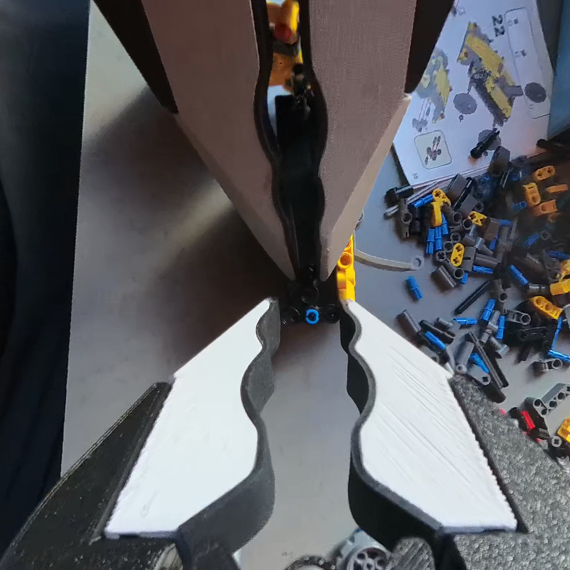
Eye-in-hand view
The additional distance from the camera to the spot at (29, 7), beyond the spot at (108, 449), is 10.4 inches.
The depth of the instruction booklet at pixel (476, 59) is 10.6 inches.
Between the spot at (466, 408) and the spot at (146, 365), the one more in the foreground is the spot at (466, 408).
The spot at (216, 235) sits 9.6 inches from the camera.
